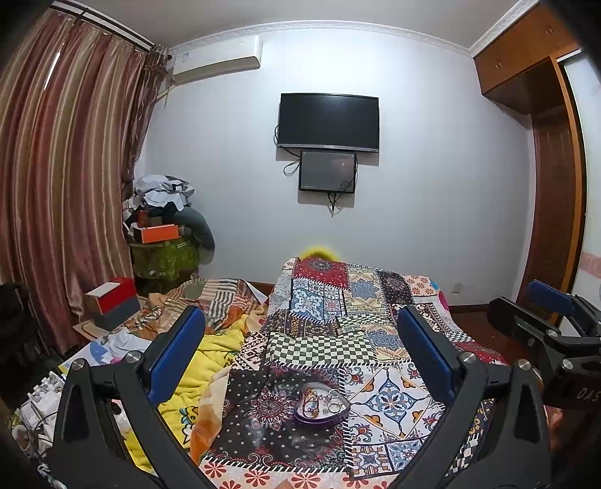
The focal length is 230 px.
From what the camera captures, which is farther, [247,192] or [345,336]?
[247,192]

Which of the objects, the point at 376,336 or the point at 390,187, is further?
the point at 390,187

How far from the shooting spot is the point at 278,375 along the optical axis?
42.1cm

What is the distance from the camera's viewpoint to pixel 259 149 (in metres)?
1.648

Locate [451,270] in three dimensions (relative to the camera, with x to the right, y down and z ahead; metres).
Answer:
(1.282, 0.236, 1.663)

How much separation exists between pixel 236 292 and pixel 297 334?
1.974 feet

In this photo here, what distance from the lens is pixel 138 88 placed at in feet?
4.412

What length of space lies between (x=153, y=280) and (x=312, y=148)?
1550 mm

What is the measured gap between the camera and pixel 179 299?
1.063m

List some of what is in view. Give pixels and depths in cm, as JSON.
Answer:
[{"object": "purple heart-shaped jewelry dish", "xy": [320, 404], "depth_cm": 33.4}, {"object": "patchwork-quilted bed", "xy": [322, 346], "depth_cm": 52.7}]

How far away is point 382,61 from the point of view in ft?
4.475

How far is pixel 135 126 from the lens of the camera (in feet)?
4.796

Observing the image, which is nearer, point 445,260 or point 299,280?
point 299,280

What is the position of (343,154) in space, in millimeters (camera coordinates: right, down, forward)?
(292, -614, 1521)

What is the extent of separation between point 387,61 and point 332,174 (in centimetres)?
112.9

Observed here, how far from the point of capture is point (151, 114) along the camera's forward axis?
165.2 centimetres

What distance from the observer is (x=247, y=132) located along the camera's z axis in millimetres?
1628

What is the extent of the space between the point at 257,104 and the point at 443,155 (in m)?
1.526
